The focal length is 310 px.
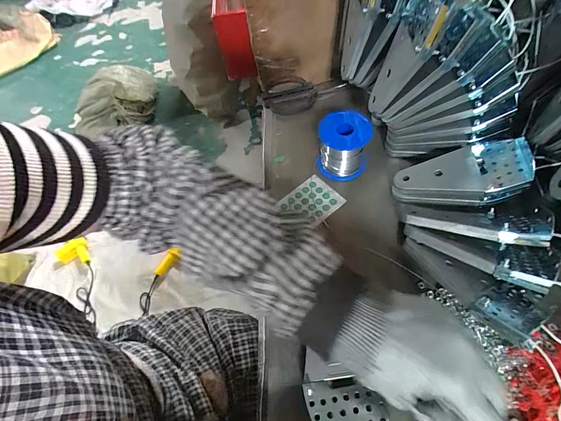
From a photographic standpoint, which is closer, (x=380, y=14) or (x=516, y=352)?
(x=516, y=352)

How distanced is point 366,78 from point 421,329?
31.5cm

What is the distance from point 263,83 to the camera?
0.530 metres

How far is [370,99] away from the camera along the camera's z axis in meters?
0.373

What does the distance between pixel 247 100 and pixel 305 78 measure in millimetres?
1282

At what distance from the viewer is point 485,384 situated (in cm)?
18.9

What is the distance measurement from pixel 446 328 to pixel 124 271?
1.316 meters

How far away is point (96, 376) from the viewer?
21.0 centimetres

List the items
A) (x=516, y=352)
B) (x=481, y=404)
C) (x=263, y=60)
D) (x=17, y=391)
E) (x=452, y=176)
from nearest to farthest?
1. (x=17, y=391)
2. (x=481, y=404)
3. (x=516, y=352)
4. (x=452, y=176)
5. (x=263, y=60)

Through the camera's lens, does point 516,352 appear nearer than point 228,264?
No

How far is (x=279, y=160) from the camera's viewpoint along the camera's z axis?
1.479 ft

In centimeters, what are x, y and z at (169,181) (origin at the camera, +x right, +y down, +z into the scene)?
(-9.8, -2.6, 27.2)

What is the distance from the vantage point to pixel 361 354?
20.6 cm

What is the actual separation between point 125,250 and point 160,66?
4.450ft

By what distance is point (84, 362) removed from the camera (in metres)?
0.208

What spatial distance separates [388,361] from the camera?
198 millimetres

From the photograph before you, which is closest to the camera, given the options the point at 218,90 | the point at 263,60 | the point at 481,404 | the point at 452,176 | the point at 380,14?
the point at 481,404

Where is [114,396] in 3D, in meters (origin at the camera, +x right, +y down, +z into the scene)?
(-0.117, 0.130, 0.216)

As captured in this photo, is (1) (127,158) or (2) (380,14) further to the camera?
(2) (380,14)

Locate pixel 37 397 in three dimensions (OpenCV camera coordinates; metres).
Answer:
(-0.130, 0.100, 0.165)

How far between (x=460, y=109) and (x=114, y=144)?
35.4 cm

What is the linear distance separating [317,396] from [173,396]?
7.32 inches

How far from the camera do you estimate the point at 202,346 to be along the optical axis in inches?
17.60
